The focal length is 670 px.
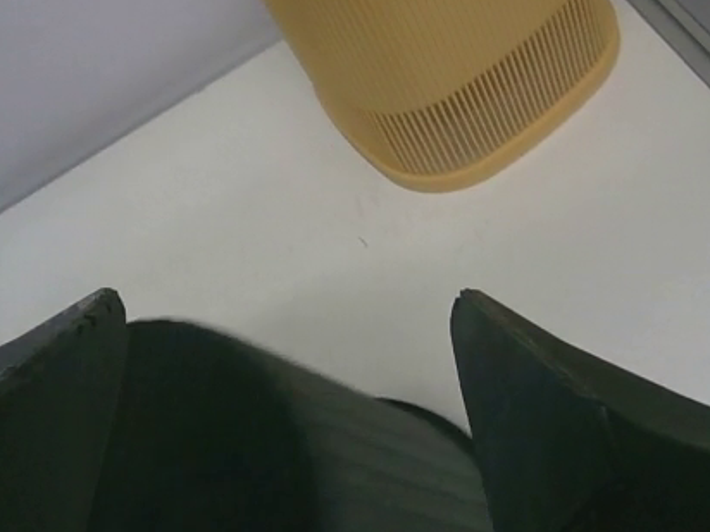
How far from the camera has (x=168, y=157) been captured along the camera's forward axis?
0.72 meters

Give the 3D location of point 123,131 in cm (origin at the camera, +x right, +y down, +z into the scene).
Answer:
(-27.6, -16.0, 76.9)

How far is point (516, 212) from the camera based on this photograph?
0.54 meters

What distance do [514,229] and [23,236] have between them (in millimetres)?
564

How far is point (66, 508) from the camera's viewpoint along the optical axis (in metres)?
0.11

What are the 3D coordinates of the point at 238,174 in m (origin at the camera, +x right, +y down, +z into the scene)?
(-0.118, -0.092, 0.667)

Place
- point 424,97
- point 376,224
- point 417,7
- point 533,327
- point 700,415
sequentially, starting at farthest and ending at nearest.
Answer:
1. point 376,224
2. point 424,97
3. point 417,7
4. point 533,327
5. point 700,415

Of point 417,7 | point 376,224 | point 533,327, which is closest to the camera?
point 533,327

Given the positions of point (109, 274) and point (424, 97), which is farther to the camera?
point (109, 274)

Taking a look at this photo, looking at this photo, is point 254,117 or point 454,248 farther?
point 254,117

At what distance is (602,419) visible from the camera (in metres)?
0.08

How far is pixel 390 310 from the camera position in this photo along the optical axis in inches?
21.41

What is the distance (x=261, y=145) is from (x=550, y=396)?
23.76 inches

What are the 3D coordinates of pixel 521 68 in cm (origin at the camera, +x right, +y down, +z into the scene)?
(12.0, -14.4, 48.9)

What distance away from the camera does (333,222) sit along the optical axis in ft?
1.97

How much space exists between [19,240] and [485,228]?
21.44 inches

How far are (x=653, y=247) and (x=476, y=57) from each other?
18.2 centimetres

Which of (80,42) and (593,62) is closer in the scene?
(593,62)

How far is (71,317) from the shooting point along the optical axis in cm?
11.9

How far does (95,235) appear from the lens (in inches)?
28.08

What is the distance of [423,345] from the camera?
523 millimetres

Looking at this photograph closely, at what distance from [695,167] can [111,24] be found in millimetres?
559

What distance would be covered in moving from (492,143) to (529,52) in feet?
0.26
